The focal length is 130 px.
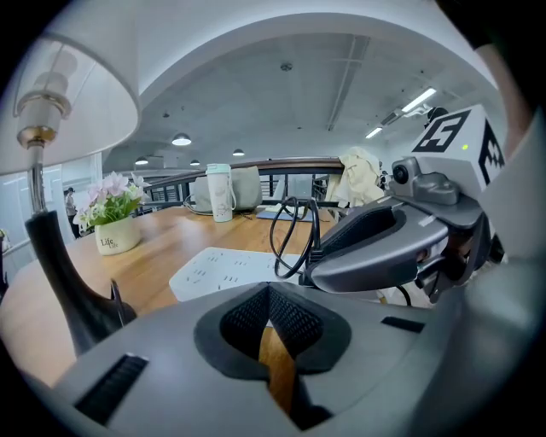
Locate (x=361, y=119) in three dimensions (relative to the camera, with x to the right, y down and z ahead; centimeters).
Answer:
(313.3, -344.9, 326.5)

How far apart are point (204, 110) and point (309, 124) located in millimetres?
3508

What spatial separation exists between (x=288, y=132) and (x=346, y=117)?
2.173 metres

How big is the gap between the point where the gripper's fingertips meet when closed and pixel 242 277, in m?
0.046

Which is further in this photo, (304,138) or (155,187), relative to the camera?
(304,138)

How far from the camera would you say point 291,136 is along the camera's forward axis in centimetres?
451.1

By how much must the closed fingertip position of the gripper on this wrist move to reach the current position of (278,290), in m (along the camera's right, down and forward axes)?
(-0.003, -0.001, -0.023)

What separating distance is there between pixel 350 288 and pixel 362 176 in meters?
0.579

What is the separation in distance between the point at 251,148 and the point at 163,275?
19.641 ft

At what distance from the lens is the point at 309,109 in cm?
316.2

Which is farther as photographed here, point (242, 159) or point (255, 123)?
point (242, 159)

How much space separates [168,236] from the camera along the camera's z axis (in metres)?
0.304

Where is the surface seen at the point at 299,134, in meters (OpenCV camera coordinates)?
(1.111, -3.269, 4.387)

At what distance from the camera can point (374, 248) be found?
69mm

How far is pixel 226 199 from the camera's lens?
1.327ft

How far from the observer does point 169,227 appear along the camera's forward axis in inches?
14.70

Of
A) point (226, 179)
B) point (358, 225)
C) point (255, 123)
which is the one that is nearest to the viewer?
point (358, 225)

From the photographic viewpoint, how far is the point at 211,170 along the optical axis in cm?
36.5

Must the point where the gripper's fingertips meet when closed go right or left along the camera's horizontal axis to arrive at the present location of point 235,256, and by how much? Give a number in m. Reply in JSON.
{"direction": "left", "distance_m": 0.056}

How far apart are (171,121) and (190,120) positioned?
58.3 cm

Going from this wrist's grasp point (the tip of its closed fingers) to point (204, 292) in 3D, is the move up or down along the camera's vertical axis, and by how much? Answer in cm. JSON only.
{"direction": "down", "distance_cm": 2.8}

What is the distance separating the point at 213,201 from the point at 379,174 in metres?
0.697

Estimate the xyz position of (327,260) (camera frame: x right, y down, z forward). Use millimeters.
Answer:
(40, 30, 86)

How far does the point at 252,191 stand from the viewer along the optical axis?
0.486 meters

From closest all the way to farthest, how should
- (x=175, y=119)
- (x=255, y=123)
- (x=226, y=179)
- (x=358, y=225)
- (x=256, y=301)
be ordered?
(x=256, y=301)
(x=358, y=225)
(x=226, y=179)
(x=175, y=119)
(x=255, y=123)

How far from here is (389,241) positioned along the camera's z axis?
2.55 inches
